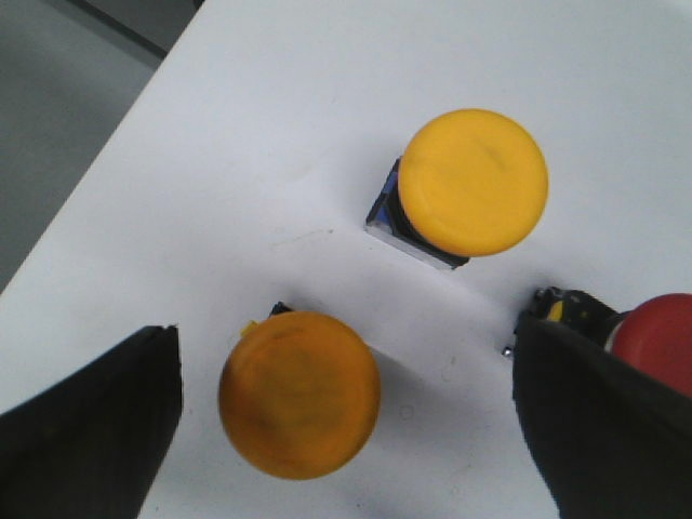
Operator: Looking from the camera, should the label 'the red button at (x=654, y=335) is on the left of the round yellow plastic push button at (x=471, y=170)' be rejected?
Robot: yes
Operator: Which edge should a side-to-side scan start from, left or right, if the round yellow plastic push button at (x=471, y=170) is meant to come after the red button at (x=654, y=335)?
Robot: right
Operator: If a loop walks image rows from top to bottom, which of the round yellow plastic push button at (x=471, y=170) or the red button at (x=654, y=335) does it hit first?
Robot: the round yellow plastic push button
